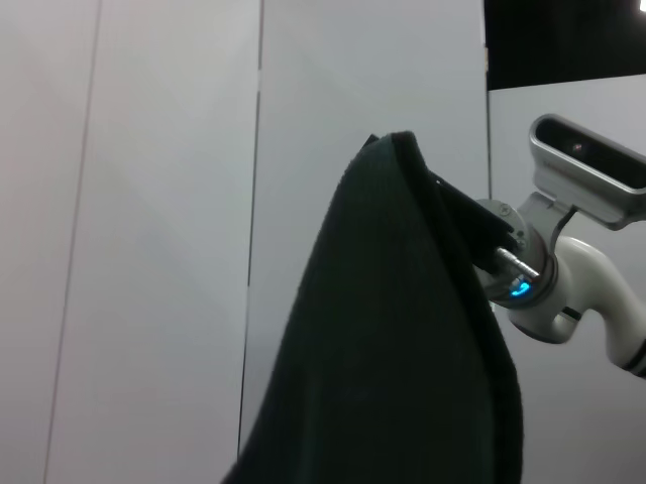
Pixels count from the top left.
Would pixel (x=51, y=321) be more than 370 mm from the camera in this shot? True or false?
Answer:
true
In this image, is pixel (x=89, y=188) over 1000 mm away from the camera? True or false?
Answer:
false
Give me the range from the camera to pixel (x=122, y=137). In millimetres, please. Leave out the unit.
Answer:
728
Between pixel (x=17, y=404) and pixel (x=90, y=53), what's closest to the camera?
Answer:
pixel (x=17, y=404)
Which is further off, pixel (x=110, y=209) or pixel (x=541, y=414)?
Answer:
pixel (x=541, y=414)
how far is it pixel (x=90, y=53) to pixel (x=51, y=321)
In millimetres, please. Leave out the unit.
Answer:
301
